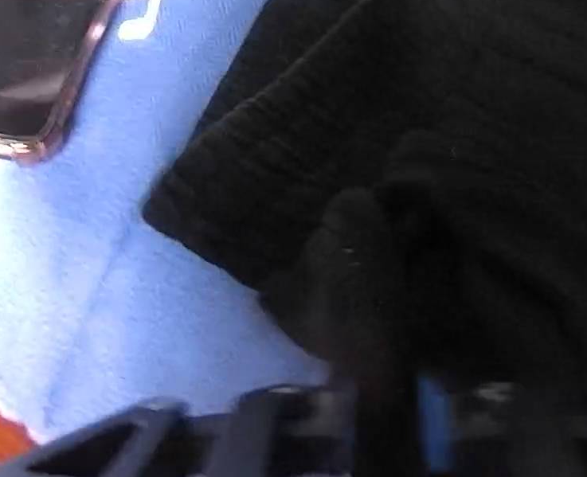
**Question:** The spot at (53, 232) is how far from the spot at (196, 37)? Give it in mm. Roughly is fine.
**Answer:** Roughly 82 millimetres

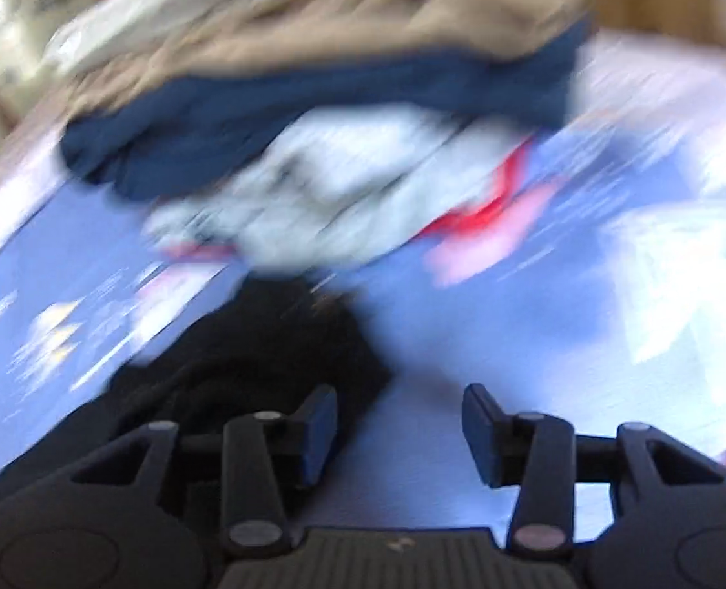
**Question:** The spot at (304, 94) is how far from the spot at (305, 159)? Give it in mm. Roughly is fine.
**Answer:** Roughly 29 millimetres

